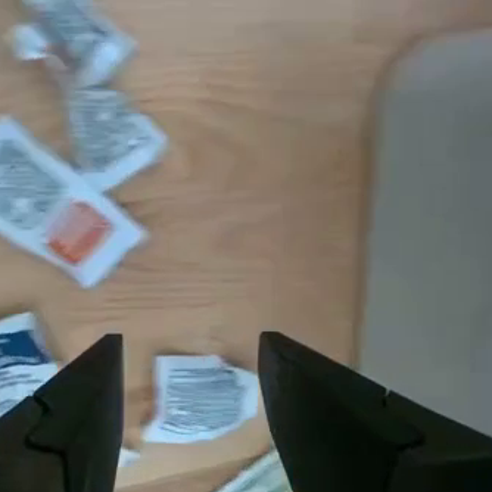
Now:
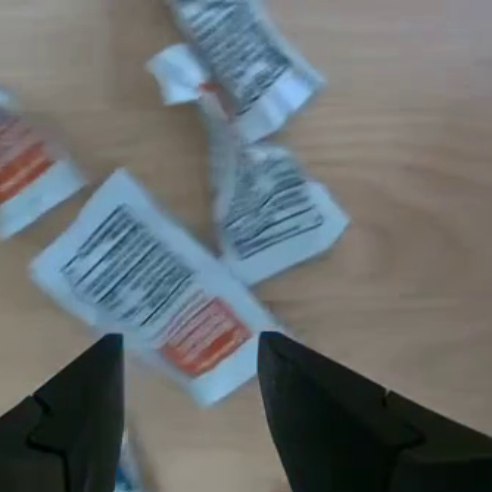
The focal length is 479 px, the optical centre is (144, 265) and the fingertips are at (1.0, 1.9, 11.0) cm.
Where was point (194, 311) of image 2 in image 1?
[69, 214]
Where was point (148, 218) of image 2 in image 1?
[26, 148]
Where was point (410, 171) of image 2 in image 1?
[203, 103]
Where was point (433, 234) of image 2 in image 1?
[226, 146]
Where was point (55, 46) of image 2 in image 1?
out of view
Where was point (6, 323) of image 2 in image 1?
out of view
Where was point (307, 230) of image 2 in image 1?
[139, 148]
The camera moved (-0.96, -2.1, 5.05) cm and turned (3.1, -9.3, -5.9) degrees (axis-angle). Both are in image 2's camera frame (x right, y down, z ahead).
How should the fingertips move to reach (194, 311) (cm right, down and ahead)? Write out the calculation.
Match in image 1: (69, 214)
Lens distortion: small
Without the rotation = (69, 214) rotated by (-3.1, 9.3, 5.9) degrees = (152, 237)
Shift in y = 237 - 311 = -74 px
Pixels from centre = 237 - 265 = -28 px
Depth = (focal length * move down - pixels from centre * move ahead) / shift = (479 * (-2.1) - (-28) * 5.05) / (-74) = (-1005.9 - (-141.4)) / (-74) = -864.5 / (-74) = 11.7 cm
Right of the camera = (x - centre x) * depth / focal length = (194 - 144) * 11.7 / 479 = 1.2 cm
Down from the camera = (y - centre y) * depth / focal length = (311 - 265) * 11.7 / 479 = 1.1 cm
From the fingertips = (right, down, depth) - fingertips = (1.2, 1.1, 11.7) - (1.0, 1.9, 11.0) = (0.2, -0.8, 0.7) cm
Would the fingertips close on that exact spot? maybe
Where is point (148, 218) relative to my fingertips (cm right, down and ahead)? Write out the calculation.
Match in image 1: (26, 148)
Lens distortion: small
Without the rotation = (26, 148) rotated by (-3.1, 9.3, 5.9) degrees = (118, 170)
Shift in y = 170 - 218 = -48 px
Pixels from centre = 170 - 265 = -95 px
Depth = (focal length * move down - pixels from centre * move ahead) / shift = (479 * (-2.1) - (-95) * 5.05) / (-48) = (-1005.9 - (-479.75)) / (-48) = -526.15 / (-48) = 11.0 cm
Right of the camera = (x - centre x) * depth / focal length = (148 - 144) * 11.0 / 479 = 0.1 cm
Down from the camera = (y - centre y) * depth / focal length = (218 - 265) * 11.0 / 479 = -1.1 cm
From the fingertips = (right, down, depth) - fingertips = (0.1, -1.1, 11.0) - (1.0, 1.9, 11.0) = (-0.9, -3.0, 0.0) cm
Would the fingertips close on that exact spot? no
